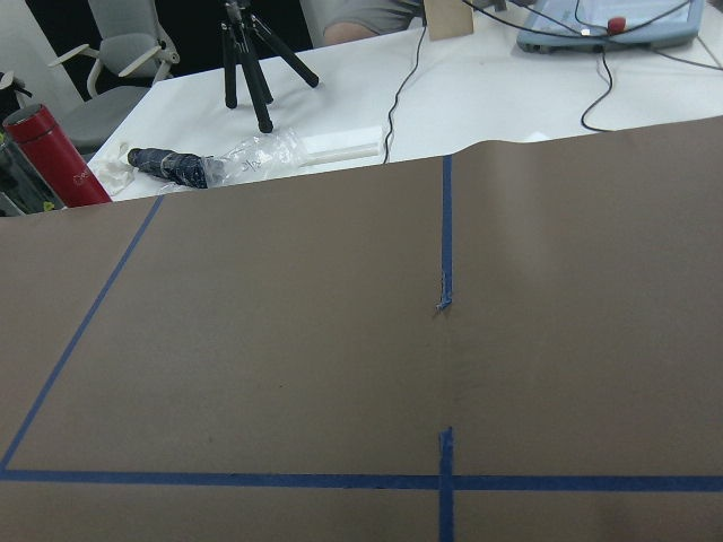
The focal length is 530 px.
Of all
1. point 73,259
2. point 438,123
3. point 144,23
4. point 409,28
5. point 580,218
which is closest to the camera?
point 580,218

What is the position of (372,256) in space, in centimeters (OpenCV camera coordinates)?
(1.1, -1.8, 54.5)

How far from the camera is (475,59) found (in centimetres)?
101.8

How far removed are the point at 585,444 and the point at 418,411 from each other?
0.395 ft

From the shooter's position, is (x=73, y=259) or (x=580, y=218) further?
(x=73, y=259)

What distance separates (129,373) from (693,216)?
1.808 ft

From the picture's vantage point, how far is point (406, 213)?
58.0cm

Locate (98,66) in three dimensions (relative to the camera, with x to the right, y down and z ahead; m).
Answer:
(-1.168, -0.924, 2.325)

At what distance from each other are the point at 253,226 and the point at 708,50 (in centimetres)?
78.8

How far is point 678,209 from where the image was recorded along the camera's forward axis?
19.14 inches

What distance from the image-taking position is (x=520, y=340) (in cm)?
43.1

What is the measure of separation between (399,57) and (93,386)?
89.2 centimetres

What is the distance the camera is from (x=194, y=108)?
1177 mm

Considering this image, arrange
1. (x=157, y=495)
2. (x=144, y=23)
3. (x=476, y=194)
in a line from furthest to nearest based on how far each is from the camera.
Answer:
(x=144, y=23) → (x=476, y=194) → (x=157, y=495)

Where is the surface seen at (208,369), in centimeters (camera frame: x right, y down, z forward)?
(-14.4, 9.0, 49.3)

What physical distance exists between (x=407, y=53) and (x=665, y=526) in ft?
3.332

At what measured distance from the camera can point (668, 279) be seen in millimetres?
436

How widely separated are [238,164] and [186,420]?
547 millimetres

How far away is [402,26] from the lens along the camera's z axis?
1273 mm

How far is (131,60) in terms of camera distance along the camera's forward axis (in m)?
2.217

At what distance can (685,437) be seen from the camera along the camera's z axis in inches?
13.66

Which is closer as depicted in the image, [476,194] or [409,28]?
[476,194]

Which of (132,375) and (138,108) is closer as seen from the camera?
(132,375)
